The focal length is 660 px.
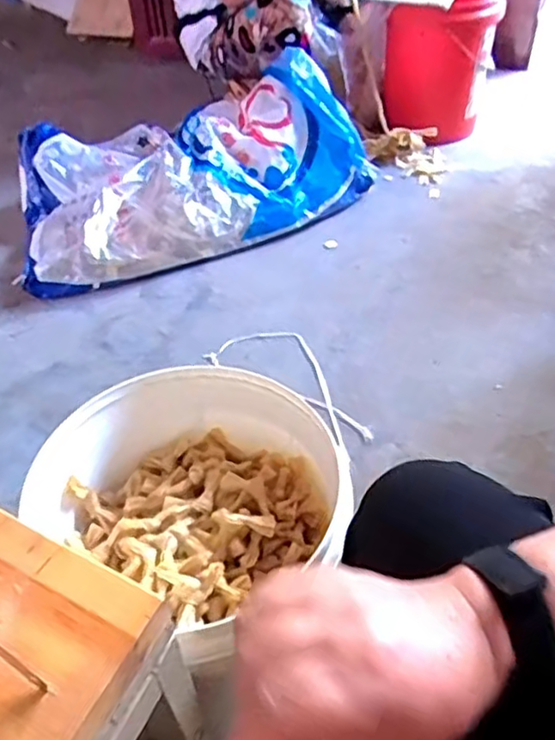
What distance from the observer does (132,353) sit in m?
1.229

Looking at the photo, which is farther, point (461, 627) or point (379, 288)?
point (379, 288)

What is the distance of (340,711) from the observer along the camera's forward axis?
245mm

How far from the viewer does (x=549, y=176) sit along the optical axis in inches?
63.85

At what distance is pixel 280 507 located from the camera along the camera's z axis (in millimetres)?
681

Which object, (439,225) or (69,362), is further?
(439,225)

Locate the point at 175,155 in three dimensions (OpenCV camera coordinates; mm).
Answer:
(-223, -470, 1431)

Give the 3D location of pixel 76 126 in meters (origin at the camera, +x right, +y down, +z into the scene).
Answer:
(-0.638, -0.772, 2.072)

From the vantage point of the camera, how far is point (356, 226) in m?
1.509

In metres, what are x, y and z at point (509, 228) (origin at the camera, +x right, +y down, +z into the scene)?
(0.521, -0.318, 1.462)

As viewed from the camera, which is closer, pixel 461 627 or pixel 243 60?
pixel 461 627

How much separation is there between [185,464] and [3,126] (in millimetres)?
1754

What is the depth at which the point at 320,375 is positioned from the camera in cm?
118.6

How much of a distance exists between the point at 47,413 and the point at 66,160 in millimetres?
624

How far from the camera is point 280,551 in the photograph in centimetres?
67.1

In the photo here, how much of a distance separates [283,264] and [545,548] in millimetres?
1147

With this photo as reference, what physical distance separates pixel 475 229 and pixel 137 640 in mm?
1267

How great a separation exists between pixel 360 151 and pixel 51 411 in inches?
36.07

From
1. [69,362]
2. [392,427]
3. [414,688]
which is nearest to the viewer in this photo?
[414,688]

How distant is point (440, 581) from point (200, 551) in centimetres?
36.3

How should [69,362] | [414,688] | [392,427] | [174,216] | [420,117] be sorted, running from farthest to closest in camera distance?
[420,117]
[174,216]
[69,362]
[392,427]
[414,688]

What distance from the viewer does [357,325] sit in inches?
50.71

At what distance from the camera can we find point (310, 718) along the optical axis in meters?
0.243
